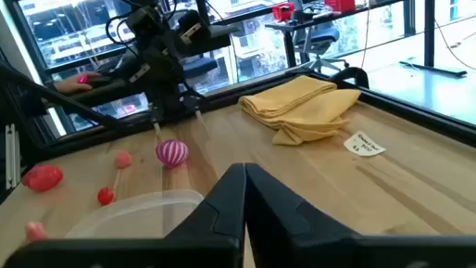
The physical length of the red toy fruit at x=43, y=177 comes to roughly 7 centimeters.
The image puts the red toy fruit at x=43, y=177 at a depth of 56 centimeters.
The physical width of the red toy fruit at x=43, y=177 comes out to 5 centimeters.
